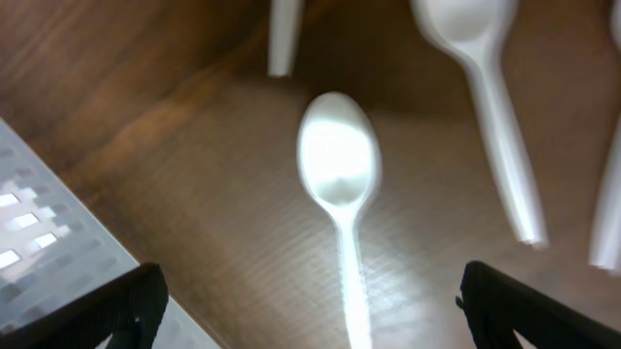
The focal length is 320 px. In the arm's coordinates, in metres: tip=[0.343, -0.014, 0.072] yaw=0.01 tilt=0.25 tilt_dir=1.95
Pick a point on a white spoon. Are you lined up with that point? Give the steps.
White spoon: pixel (340, 163)
Spot straight below the gripper: (321, 208)
Gap right in the picture ≈ 0.009 m
Gap up in the picture ≈ 0.026 m
Picture right, in the arm's axes = (cos(yaw), sin(yaw)) = (cos(0.01), sin(0.01)) = (1.000, 0.010)
Picture up, in the arm's axes = (-sin(yaw), cos(yaw)) = (-0.010, 1.000)
Move = gap right * picture right + gap up * picture up = 0.009 * (1.000, 0.010) + 0.026 * (-0.010, 1.000) = (0.009, 0.026) m
Goal = tip + move = (0.343, -0.014) + (0.009, 0.026) = (0.352, 0.012) m
Length of the move = sqrt(0.009^2 + 0.026^2) = 0.028 m
Lined up (within 0.02 m)? 0.028 >= 0.02, so no
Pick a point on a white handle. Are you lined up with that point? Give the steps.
White handle: pixel (507, 156)
Spot straight below the gripper: (321, 208)
Gap right in the picture ≈ 0.094 m
Gap up in the picture ≈ 0.031 m
Picture right, in the arm's axes = (cos(yaw), sin(yaw)) = (cos(0.01), sin(0.01)) = (1.000, 0.010)
Picture up, in the arm's axes = (-sin(yaw), cos(yaw)) = (-0.010, 1.000)
Move = gap right * picture right + gap up * picture up = 0.094 * (1.000, 0.010) + 0.031 * (-0.010, 1.000) = (0.094, 0.032) m
Goal = tip + move = (0.343, -0.014) + (0.094, 0.032) = (0.437, 0.018) m
Length of the move = sqrt(0.094^2 + 0.032^2) = 0.099 m
Lined up (within 0.02 m)? 0.099 >= 0.02, so no
